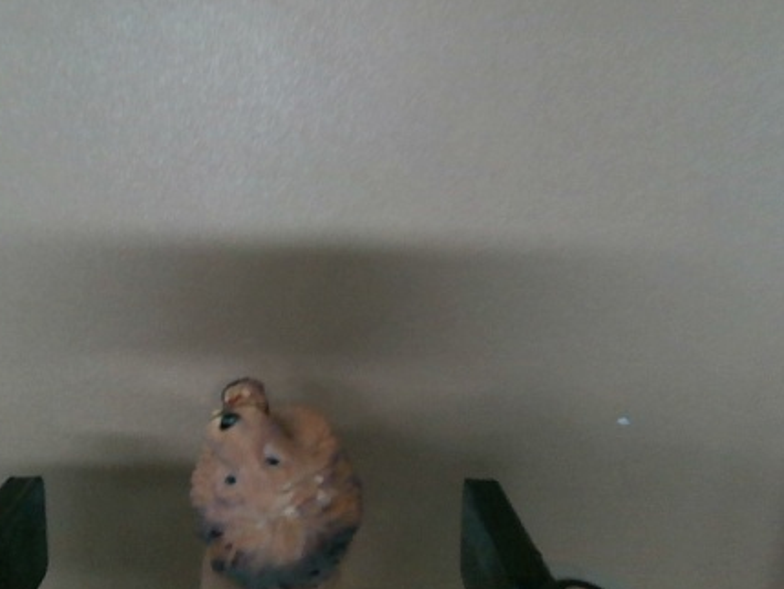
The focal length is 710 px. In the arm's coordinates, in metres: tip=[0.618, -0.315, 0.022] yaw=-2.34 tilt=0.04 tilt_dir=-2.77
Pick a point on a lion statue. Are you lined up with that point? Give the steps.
Lion statue: at (267, 513)
Spot straight below the gripper: (255, 495)
Error right in the picture: about 0.004 m
Error up in the picture: about 0.013 m (measured in the arm's xy plane; from this camera angle, the point appears below the landing spot)
Picture right, in the arm's axes = (cos(yaw), sin(yaw)) = (cos(-2.34), sin(-2.34)) = (-0.696, -0.718)
Picture up, in the arm's axes = (-sin(yaw), cos(yaw)) = (0.718, -0.696)
Move = error right * picture right + error up * picture up = 0.004 * (-0.696, -0.718) + 0.013 * (0.718, -0.696) = (0.007, -0.012) m
New position = tip + move = (0.618, -0.315) + (0.007, -0.012) = (0.625, -0.327) m
Length of the move = sqrt(0.007^2 + (-0.012)^2) = 0.014 m
Lined up (within 0.02 m)? 0.014 < 0.02, so yes
